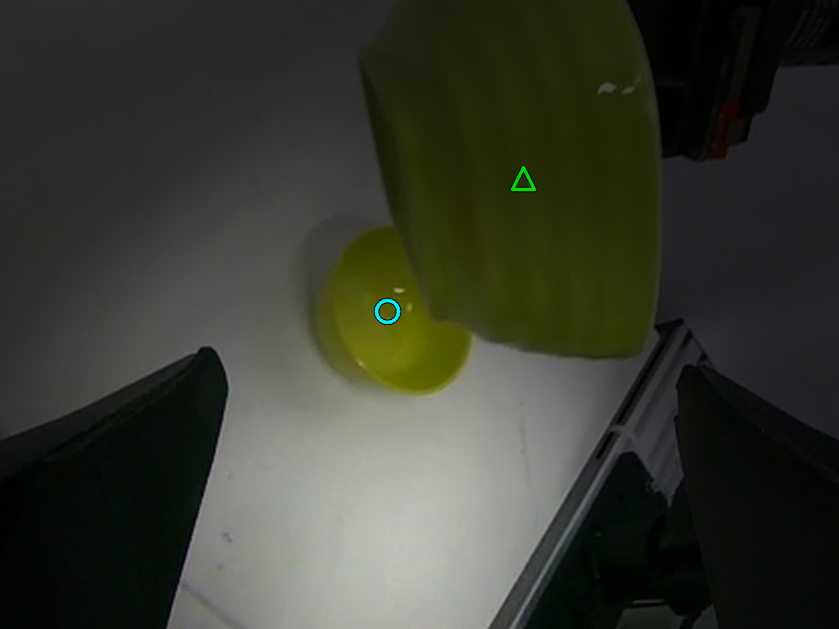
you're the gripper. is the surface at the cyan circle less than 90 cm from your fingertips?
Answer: yes
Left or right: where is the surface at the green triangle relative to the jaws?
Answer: right
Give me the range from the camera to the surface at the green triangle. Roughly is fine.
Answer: ~16 cm
